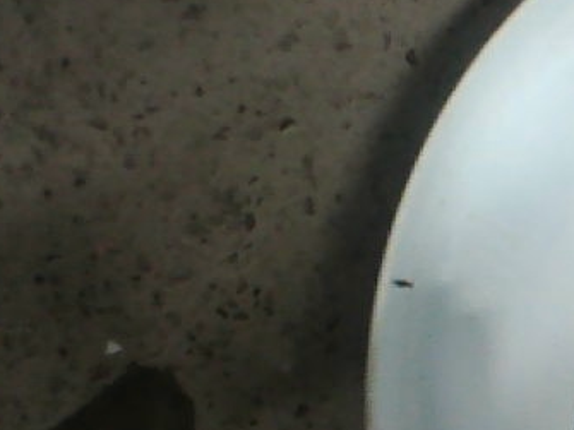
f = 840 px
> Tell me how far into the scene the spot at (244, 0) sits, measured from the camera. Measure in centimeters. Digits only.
14.5
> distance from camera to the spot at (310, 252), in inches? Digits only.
5.7
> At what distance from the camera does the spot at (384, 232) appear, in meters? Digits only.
0.147
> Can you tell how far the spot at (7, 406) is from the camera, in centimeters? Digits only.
13.6
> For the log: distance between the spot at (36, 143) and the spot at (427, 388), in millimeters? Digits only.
74
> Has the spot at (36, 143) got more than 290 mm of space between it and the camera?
no
